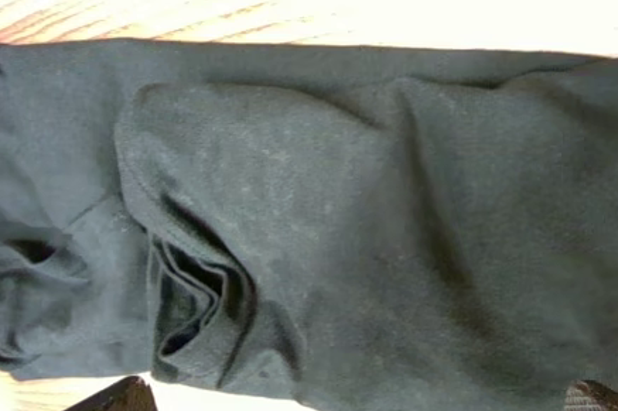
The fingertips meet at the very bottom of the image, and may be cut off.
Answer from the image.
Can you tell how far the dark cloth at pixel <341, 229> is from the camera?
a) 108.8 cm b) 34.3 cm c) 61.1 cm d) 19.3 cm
d) 19.3 cm
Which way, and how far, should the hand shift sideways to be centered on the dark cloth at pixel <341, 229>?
0.7 cm left
